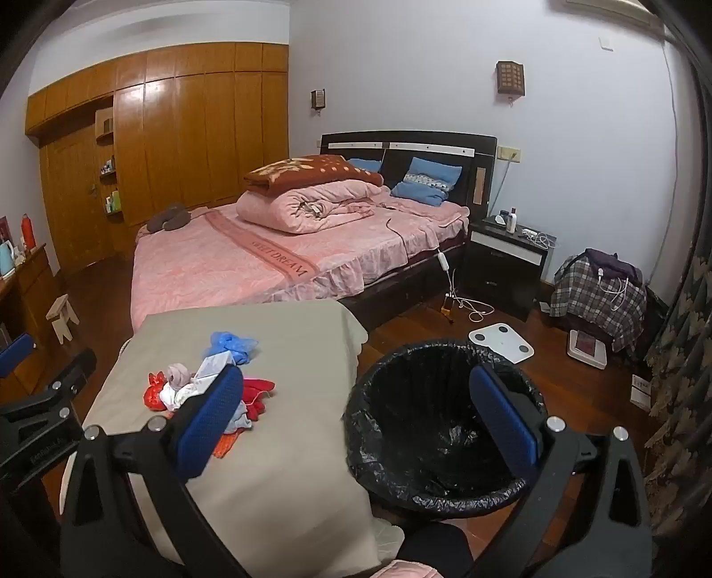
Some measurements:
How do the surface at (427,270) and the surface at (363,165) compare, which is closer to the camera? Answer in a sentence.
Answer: The surface at (427,270) is closer.
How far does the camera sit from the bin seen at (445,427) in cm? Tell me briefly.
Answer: Roughly 51.1 cm.
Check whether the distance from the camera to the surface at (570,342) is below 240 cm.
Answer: yep
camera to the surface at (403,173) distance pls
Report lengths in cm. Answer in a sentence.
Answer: It's roughly 205.6 cm from the lens.
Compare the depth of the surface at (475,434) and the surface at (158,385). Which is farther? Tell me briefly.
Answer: Farther: the surface at (475,434)
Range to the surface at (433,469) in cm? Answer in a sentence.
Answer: It's about 41.4 cm away.
